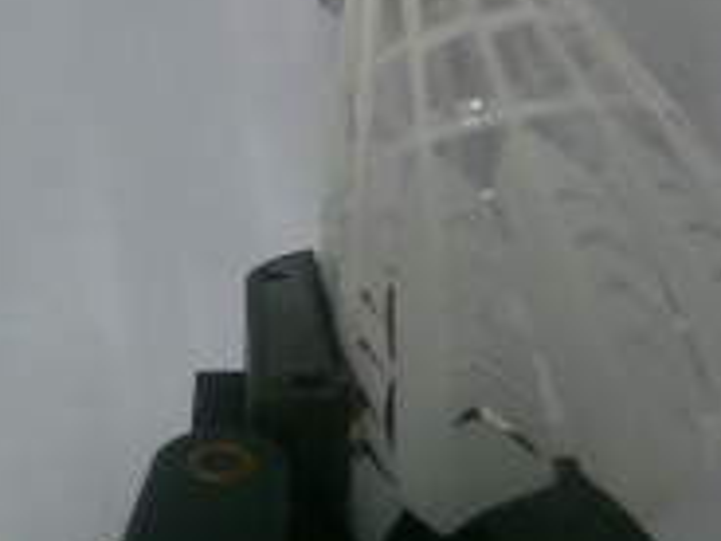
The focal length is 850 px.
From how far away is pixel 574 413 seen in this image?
0.254ft

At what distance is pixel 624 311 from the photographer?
0.248 feet

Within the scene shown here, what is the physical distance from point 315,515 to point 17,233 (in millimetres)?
118

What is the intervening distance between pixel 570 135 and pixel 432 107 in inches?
0.45

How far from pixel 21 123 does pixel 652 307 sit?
13.9cm

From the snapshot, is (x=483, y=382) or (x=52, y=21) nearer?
(x=483, y=382)

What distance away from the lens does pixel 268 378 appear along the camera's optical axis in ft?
0.260

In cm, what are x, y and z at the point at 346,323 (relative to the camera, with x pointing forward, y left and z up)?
(8.3, 0.2, -0.5)

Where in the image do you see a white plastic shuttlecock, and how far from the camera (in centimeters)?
(523, 299), 7.6 centimeters

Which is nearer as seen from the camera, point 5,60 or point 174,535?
point 174,535

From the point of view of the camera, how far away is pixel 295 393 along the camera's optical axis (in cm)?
7.7

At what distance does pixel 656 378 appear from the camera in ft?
0.252

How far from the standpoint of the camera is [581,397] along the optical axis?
77 mm

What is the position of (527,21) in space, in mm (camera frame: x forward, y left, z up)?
(72, -13, 20)

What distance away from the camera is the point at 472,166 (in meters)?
0.075

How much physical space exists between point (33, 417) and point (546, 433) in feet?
0.407

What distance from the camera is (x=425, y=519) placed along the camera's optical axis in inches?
2.96
